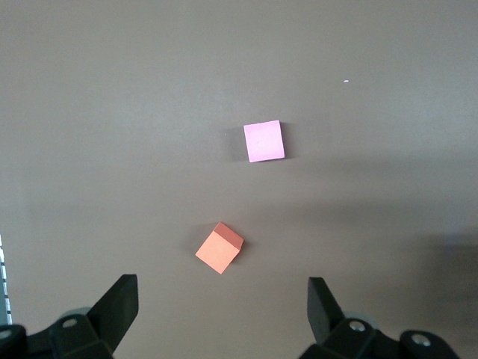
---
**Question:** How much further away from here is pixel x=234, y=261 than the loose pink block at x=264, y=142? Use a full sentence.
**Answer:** Pixel x=234, y=261 is more remote from the camera than the loose pink block at x=264, y=142 by 10.1 cm.

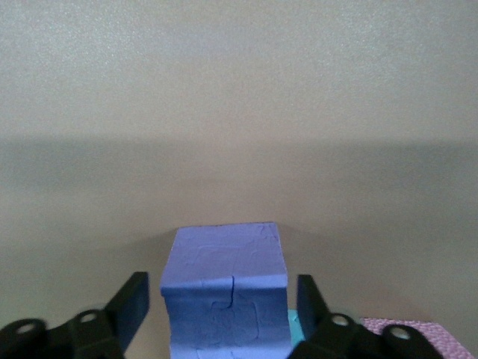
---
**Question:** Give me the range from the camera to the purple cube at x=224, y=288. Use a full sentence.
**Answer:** From where the picture was taken, the purple cube at x=224, y=288 is about 13.3 cm away.

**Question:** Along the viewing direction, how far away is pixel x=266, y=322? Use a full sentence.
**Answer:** From the lens, pixel x=266, y=322 is about 13.7 cm away.

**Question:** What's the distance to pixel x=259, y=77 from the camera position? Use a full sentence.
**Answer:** The image puts pixel x=259, y=77 at a depth of 16.0 cm.

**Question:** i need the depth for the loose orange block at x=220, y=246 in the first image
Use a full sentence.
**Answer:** The distance between the lens and the loose orange block at x=220, y=246 in the first image is 52.0 cm.

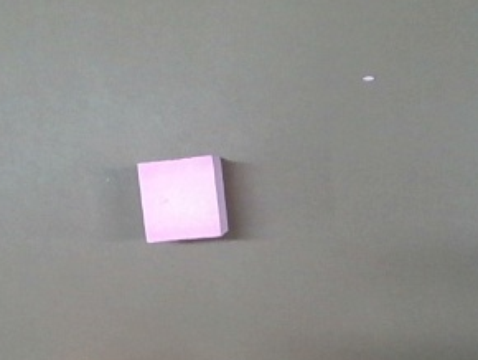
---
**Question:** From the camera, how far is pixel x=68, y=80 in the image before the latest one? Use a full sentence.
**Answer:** The range from the camera to pixel x=68, y=80 in the image before the latest one is 16.0 cm.

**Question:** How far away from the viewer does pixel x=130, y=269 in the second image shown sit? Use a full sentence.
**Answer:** Along the camera's viewing axis, pixel x=130, y=269 in the second image shown is 19.4 cm out.

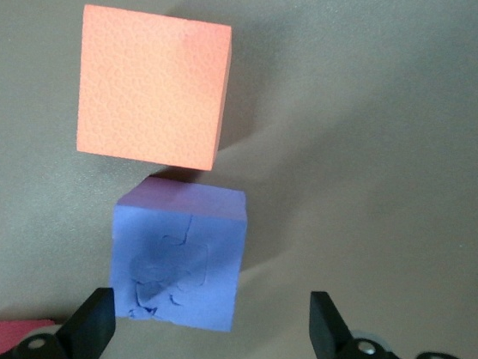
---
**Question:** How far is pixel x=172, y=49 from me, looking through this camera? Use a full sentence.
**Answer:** From the look of it, pixel x=172, y=49 is 13.5 cm from the camera.

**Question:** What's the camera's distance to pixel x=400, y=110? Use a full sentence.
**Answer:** Looking through the camera, pixel x=400, y=110 is about 19.9 cm away.

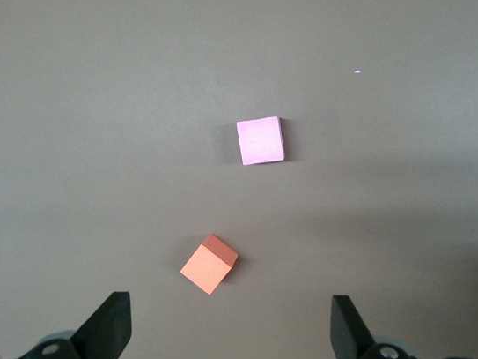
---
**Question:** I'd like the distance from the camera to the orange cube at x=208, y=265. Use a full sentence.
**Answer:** Relative to the camera, the orange cube at x=208, y=265 sits at a depth of 52.7 cm.

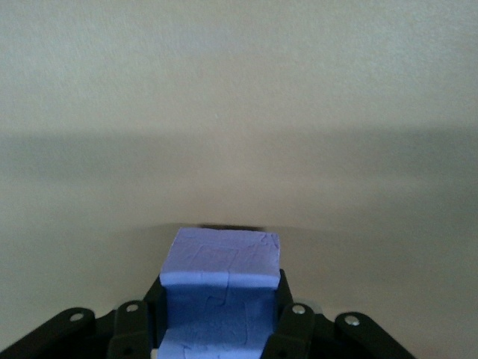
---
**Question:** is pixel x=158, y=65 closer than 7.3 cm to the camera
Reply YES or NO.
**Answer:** NO

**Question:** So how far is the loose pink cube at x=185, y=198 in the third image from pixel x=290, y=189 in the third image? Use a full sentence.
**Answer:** Measured in 3D, the distance from the loose pink cube at x=185, y=198 in the third image to pixel x=290, y=189 in the third image is 10.0 cm.

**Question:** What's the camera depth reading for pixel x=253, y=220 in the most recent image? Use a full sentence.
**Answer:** The camera sees pixel x=253, y=220 in the most recent image at a depth of 19.9 cm.

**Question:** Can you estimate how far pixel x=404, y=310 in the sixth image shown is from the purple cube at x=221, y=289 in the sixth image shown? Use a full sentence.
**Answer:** The straight-line distance between the purple cube at x=221, y=289 in the sixth image shown and pixel x=404, y=310 in the sixth image shown is 16.7 cm.

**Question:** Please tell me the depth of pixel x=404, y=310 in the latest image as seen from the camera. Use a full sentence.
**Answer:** In camera coordinates, pixel x=404, y=310 in the latest image has a depth of 21.8 cm.

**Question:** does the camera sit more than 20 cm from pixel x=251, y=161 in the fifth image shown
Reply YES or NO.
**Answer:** YES

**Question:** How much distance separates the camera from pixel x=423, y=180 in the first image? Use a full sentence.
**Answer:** The distance from the camera to pixel x=423, y=180 in the first image is 52.1 cm.

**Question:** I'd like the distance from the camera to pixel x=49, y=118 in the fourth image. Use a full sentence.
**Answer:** Measured from the camera, pixel x=49, y=118 in the fourth image is 20.1 cm away.

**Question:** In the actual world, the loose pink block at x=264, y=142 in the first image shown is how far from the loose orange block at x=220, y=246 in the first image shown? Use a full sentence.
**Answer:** Taking depth into account, the loose pink block at x=264, y=142 in the first image shown and the loose orange block at x=220, y=246 in the first image shown are 20.2 cm apart.

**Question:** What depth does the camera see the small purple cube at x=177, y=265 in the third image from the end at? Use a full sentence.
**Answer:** The camera sees the small purple cube at x=177, y=265 in the third image from the end at a depth of 15.6 cm.

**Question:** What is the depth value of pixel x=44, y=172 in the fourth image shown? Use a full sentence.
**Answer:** The camera sees pixel x=44, y=172 in the fourth image shown at a depth of 20.8 cm.

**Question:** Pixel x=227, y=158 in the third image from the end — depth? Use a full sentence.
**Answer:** Pixel x=227, y=158 in the third image from the end sits 20.6 cm from the camera.

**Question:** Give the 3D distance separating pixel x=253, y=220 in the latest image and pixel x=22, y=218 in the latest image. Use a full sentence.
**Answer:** A string stretched from pixel x=253, y=220 in the latest image to pixel x=22, y=218 in the latest image would measure 16.4 cm.

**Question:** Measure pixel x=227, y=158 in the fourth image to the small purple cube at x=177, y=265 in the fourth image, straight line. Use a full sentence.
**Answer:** The actual distance between pixel x=227, y=158 in the fourth image and the small purple cube at x=177, y=265 in the fourth image is close to 7.6 cm.

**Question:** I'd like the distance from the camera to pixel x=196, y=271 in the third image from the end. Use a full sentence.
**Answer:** The camera is separated from pixel x=196, y=271 in the third image from the end by 15.7 cm.

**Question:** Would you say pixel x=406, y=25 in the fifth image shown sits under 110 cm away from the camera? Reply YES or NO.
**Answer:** YES

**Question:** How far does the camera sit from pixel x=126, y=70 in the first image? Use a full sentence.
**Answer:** From where the picture was taken, pixel x=126, y=70 in the first image is about 55.2 cm away.

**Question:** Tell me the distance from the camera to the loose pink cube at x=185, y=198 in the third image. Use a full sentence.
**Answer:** The estimated depth of the loose pink cube at x=185, y=198 in the third image from the camera is 50.0 cm.

